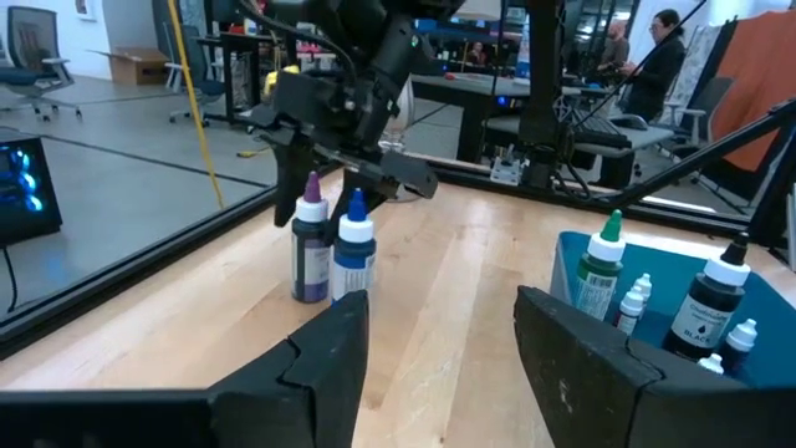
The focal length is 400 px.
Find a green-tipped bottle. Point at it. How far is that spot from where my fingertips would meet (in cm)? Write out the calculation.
Where the fingertips would meet: at (438, 298), depth ≈ 11.0 cm
Green-tipped bottle: at (602, 264), depth ≈ 32.6 cm
Forward = object depth − fingertip depth = 32.6 − 11.0 = 21.6 cm
Right of the fingertips ≈ 15.4 cm
Down from the fingertips ≈ 1.1 cm
Straight-line distance = √(forward² + right² + down²) = √(21.6² + 15.4² + 1.1²) = 26.6 cm
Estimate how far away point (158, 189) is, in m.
2.48
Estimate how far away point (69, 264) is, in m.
1.69
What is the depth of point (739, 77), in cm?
343.9
